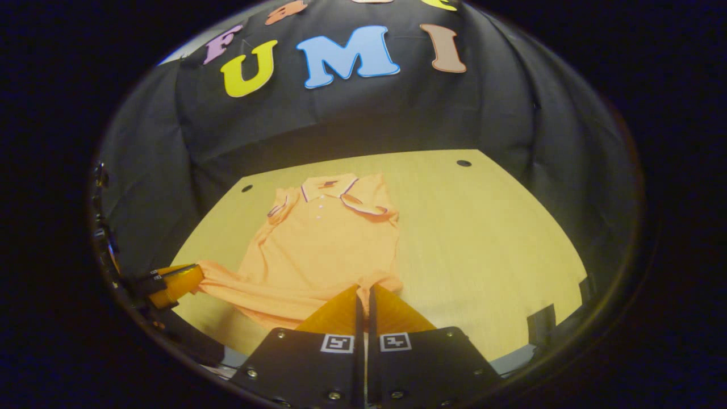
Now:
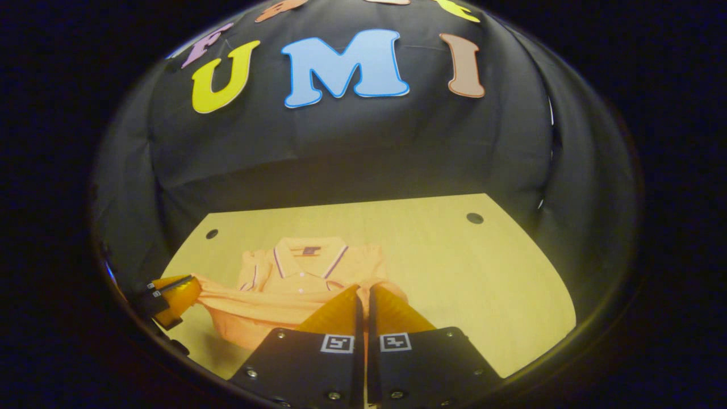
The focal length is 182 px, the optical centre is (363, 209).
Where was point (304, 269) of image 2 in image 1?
[324, 193]
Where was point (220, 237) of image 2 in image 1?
[253, 190]
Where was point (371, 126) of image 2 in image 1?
[373, 97]
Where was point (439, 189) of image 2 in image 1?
[435, 145]
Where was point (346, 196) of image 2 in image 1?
[358, 152]
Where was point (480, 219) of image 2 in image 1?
[469, 164]
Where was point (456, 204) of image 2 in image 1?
[450, 155]
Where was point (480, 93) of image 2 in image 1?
[462, 69]
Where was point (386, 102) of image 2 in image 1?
[383, 80]
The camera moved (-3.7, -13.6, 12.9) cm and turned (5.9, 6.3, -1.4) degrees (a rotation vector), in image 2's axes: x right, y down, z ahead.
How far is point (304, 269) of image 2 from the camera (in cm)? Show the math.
In image 1: (324, 193)
Lens distortion: too large to triangulate
Depth: about 33.6 cm
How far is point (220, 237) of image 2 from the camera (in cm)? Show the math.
In image 1: (253, 190)
Lens distortion: too large to triangulate
Depth: about 42.4 cm
